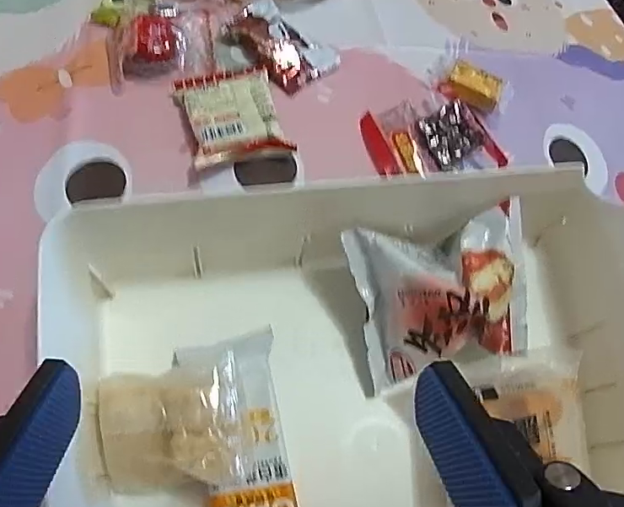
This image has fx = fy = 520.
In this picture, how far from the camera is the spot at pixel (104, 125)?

approx. 0.328 metres

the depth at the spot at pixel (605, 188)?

approx. 0.373 metres

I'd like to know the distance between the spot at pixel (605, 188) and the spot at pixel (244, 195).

approx. 0.306 metres

